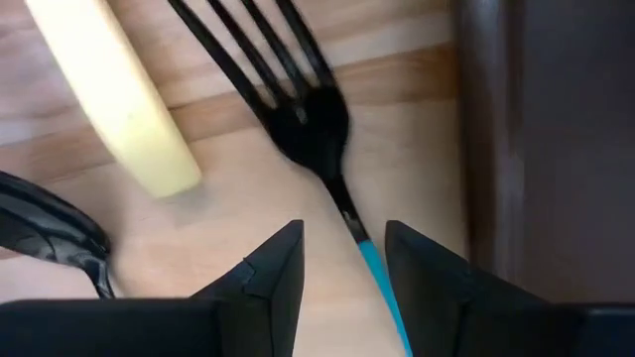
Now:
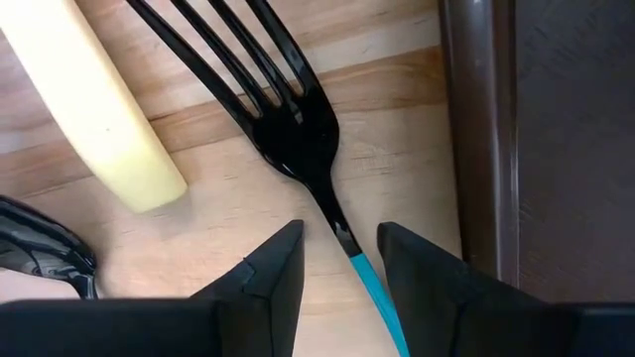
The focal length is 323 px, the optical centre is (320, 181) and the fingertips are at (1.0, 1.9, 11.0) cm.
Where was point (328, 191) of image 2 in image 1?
[339, 180]
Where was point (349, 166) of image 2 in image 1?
[359, 156]
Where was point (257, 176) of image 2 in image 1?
[271, 165]
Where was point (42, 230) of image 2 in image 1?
[60, 216]
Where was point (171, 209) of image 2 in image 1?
[186, 197]
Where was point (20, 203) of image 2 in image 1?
[40, 189]
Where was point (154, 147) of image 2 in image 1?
[172, 134]
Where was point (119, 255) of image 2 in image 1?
[133, 242]
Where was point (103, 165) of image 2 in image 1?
[123, 151]
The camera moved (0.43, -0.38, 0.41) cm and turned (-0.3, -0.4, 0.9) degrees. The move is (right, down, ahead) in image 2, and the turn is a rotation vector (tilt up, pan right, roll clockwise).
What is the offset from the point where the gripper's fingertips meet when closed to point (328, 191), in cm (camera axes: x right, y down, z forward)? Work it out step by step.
Match in image 1: (339, 180)
Lens distortion: small
Without the rotation = (339, 180) rotated by (0.3, 0.4, -0.9) degrees = (341, 178)
Parallax in x = 341 - 328 = 13 px
Pixels from centre = 341 - 320 = 21 px
Depth = (focal length * move right - pixels from centre * move ahead) / parallax = (323 * 0.43 - 21 * 0.41) / 13 = (138.89 - 8.61) / 13 = 130.28 / 13 = 10.0 cm
Right of the camera = (x - centre x) * depth / focal length = (328 - 320) * 10.0 / 323 = 0.2 cm
Down from the camera = (y - centre y) * depth / focal length = (191 - 181) * 10.0 / 323 = 0.3 cm
Offset = (right, down, depth) - fingertips = (0.2, 0.3, 10.0) - (1.0, 1.9, 11.0) = (-0.8, -1.6, -1.0) cm
Between the fingers? no
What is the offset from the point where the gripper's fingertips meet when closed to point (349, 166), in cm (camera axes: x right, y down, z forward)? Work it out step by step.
Match in image 1: (359, 156)
Lens distortion: small
Without the rotation = (359, 156) rotated by (0.3, 0.4, -0.9) degrees = (361, 154)
Parallax in x = 361 - 349 = 12 px
Pixels from centre = 361 - 320 = 41 px
Depth = (focal length * move right - pixels from centre * move ahead) / parallax = (323 * 0.43 - 41 * 0.41) / 12 = (138.89 - 16.81) / 12 = 122.08 / 12 = 10.2 cm
Right of the camera = (x - centre x) * depth / focal length = (349 - 320) * 10.2 / 323 = 0.9 cm
Down from the camera = (y - centre y) * depth / focal length = (166 - 181) * 10.2 / 323 = -0.5 cm
Offset = (right, down, depth) - fingertips = (0.9, -0.5, 10.2) - (1.0, 1.9, 11.0) = (-0.1, -2.4, -0.8) cm
Between the fingers? no
